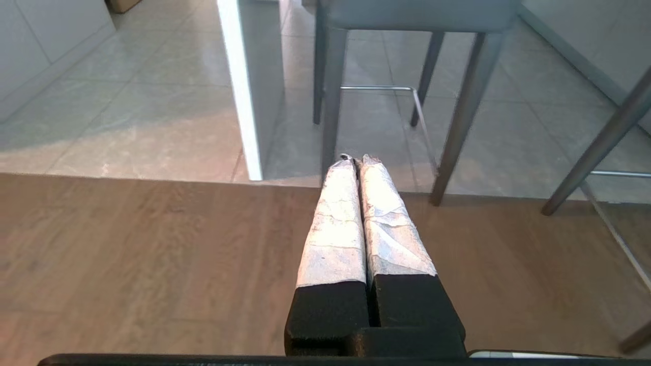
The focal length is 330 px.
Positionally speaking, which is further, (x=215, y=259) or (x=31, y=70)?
(x=31, y=70)

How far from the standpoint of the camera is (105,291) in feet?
2.57

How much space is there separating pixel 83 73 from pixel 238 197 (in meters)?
1.11

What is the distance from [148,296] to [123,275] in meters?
0.10

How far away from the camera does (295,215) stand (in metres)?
0.96

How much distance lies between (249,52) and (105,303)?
2.260ft

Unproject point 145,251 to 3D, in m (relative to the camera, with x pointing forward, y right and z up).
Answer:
(0.862, -0.478, -0.173)

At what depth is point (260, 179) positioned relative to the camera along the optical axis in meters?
1.04

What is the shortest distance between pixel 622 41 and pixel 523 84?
1.261 ft

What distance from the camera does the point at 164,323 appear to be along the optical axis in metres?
0.74

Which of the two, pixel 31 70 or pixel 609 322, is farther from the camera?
pixel 31 70

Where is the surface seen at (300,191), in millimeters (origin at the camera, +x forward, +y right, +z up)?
(1028, -81, -15)

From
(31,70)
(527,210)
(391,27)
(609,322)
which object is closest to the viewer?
(391,27)

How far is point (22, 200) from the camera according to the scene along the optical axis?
0.96 metres

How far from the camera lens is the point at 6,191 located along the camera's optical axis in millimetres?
985

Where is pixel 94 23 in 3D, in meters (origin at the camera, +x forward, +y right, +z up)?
(1.642, -1.171, 0.822)

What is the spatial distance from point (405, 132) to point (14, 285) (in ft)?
4.11

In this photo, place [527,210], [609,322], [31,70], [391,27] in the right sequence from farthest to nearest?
[31,70] > [527,210] > [609,322] > [391,27]

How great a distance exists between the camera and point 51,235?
884 mm

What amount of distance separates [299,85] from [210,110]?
0.41 m

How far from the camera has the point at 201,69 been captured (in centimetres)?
155.6

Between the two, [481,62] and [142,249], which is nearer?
[481,62]

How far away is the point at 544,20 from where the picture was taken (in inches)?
75.50
